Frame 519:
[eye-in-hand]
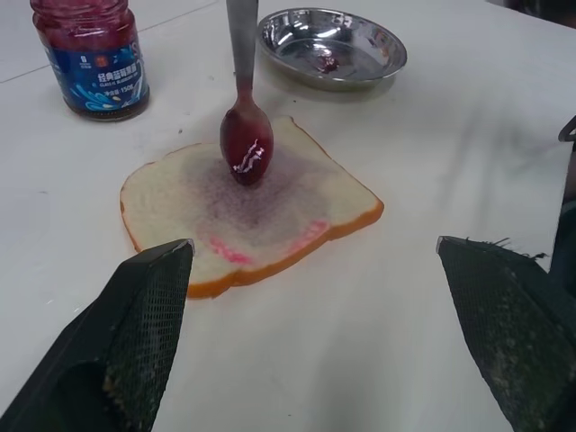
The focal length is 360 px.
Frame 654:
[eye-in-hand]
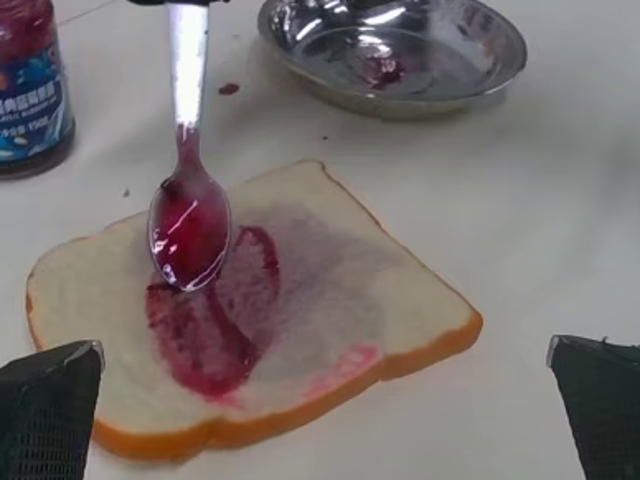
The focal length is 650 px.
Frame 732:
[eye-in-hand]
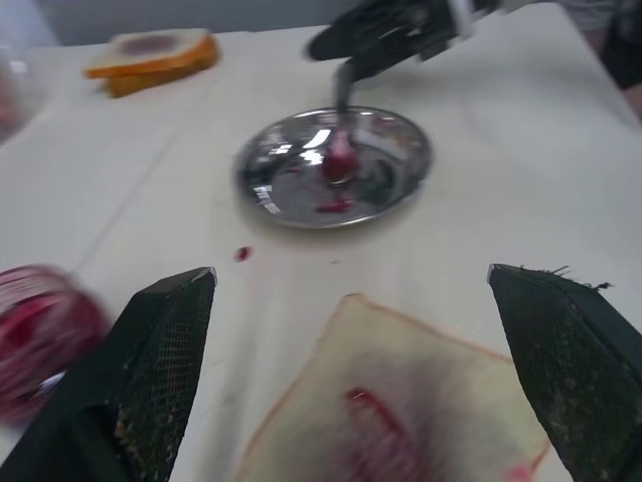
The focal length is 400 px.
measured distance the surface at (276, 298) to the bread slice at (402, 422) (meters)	0.100
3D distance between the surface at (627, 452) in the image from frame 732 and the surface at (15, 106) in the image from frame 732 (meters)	0.561
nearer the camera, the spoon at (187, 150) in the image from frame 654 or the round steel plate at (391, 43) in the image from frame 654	spoon
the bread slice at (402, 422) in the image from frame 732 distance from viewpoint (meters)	0.164
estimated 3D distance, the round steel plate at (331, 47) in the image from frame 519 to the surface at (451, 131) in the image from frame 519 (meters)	0.151
